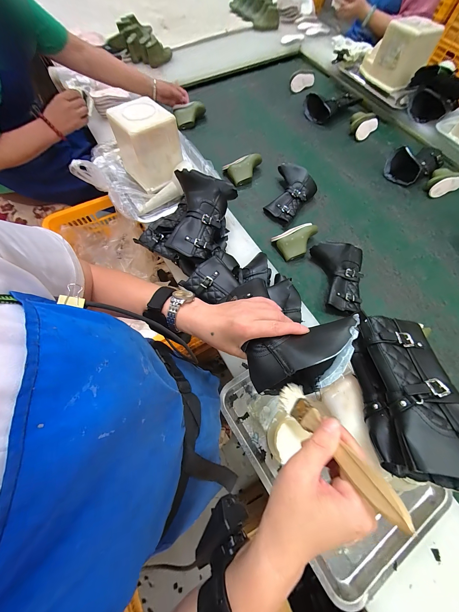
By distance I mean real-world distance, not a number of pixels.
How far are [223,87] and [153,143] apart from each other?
0.710m

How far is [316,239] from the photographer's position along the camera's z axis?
0.703 metres

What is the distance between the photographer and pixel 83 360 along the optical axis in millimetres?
163

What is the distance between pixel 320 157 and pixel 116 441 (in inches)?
40.22

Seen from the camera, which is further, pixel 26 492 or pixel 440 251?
pixel 440 251

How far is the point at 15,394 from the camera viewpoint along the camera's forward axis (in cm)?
12.6

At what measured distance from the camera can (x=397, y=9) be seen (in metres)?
1.055

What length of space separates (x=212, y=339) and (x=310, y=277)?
45.7 centimetres

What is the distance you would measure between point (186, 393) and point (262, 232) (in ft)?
1.797

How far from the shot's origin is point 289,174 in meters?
0.741

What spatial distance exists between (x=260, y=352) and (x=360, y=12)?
1.754 m

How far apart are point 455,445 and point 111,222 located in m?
1.028

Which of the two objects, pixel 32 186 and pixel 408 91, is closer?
pixel 32 186

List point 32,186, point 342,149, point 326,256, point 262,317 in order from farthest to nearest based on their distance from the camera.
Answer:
1. point 342,149
2. point 32,186
3. point 326,256
4. point 262,317

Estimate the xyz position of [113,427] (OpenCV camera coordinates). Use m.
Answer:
(-0.083, 0.087, 0.161)

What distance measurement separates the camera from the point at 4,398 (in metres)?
0.122

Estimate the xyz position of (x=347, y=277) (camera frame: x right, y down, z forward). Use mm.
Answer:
(319, -78, 608)

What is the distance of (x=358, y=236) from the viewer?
27.74 inches

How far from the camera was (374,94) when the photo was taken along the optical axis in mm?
957

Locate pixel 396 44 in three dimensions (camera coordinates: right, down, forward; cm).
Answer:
(62.4, -97.8, 83.9)

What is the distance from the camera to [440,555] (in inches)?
15.35

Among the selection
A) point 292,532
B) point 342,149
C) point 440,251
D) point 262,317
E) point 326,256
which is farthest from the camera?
point 342,149
